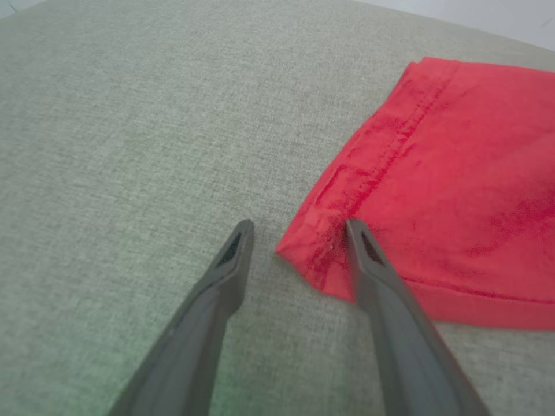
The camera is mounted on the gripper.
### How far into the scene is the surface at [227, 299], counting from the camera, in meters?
0.079 meters.

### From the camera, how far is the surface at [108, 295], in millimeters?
93 millimeters.

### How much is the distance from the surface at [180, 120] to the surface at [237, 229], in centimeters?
6.8 centimeters.

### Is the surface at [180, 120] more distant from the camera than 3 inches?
Yes.

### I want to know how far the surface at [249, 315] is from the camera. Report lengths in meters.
0.090 meters.

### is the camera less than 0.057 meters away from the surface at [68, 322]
No.

